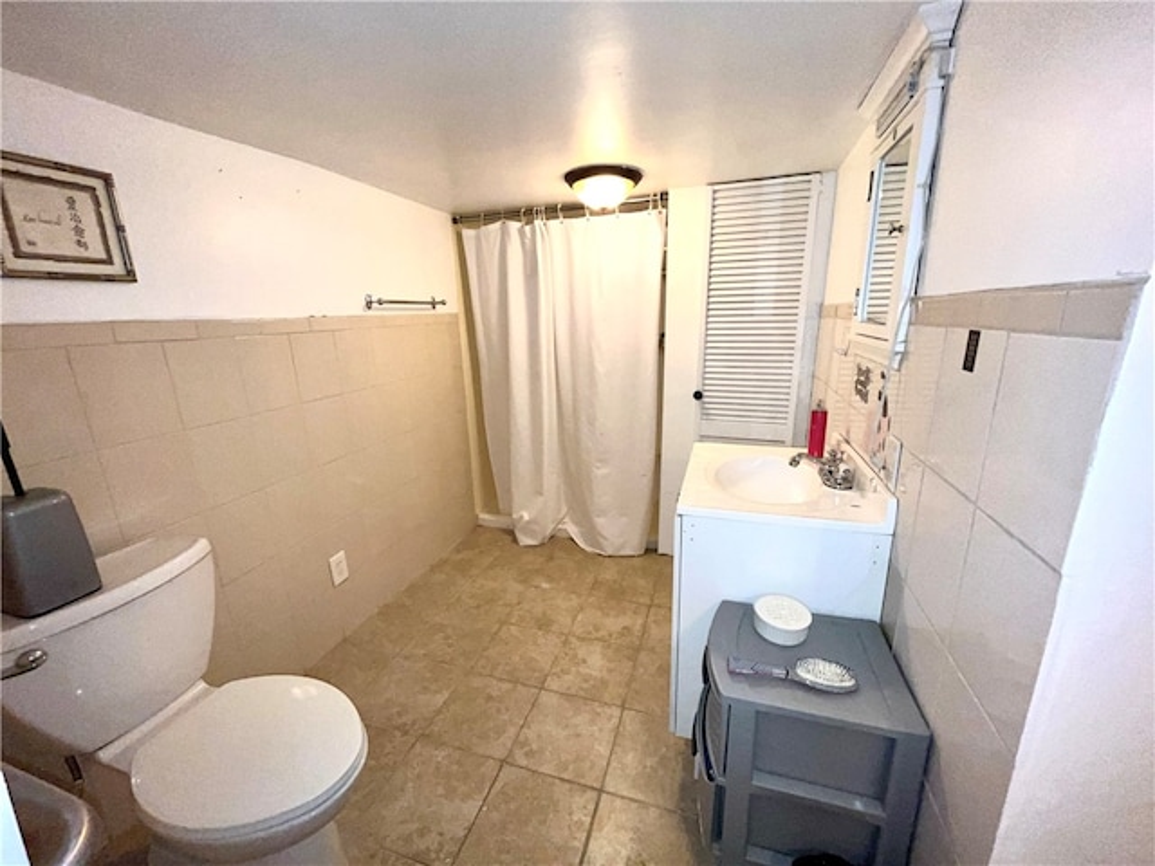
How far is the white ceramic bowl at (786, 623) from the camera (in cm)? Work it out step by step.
Opposite edges: (752, 620), (812, 620)
True size: about 14.5 cm
Apparent size = 812 - 752 = 60 px
Focal length: about 440 px
Depth = focal length * true size / apparent size = 440 * 14.5 / 60 = 106.3 cm
